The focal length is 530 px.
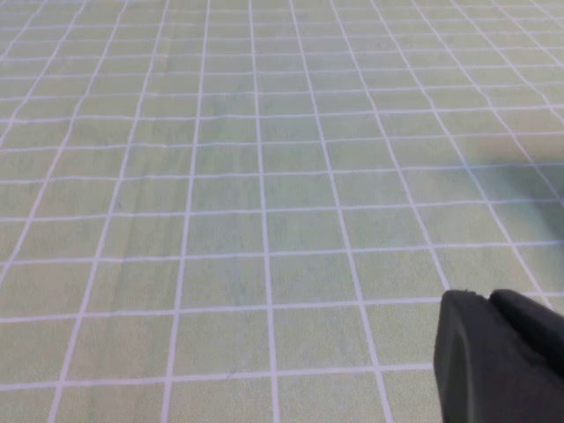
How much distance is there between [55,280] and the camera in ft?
0.96

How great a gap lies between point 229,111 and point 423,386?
0.897ft

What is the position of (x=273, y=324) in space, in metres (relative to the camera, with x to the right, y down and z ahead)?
(-0.003, 0.054, 0.269)

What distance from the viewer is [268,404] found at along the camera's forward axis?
0.773ft

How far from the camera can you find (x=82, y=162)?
379mm

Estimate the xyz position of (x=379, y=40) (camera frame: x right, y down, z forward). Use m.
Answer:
(0.102, -0.180, 0.540)

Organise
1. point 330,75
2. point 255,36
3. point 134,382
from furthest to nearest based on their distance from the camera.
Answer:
1. point 255,36
2. point 330,75
3. point 134,382

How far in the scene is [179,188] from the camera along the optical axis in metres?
0.36

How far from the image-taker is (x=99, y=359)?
0.833 ft

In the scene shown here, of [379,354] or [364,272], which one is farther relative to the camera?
[364,272]

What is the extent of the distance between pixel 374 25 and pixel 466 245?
0.34m

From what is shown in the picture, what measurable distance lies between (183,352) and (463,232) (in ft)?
0.58

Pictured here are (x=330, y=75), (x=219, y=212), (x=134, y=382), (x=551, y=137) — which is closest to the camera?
(x=134, y=382)

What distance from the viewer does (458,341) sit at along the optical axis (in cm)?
9.5

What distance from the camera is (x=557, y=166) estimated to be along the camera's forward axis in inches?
14.59

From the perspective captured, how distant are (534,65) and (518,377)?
0.49 metres

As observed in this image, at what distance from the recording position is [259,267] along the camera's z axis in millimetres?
299

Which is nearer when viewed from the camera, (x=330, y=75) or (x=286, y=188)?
(x=286, y=188)

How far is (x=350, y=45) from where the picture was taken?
0.53 meters

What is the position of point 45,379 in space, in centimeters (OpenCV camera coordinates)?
(-10.7, 7.4, 24.6)

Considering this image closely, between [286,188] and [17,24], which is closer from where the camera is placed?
[286,188]

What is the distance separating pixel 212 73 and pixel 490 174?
0.26 meters

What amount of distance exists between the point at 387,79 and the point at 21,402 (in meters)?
0.38
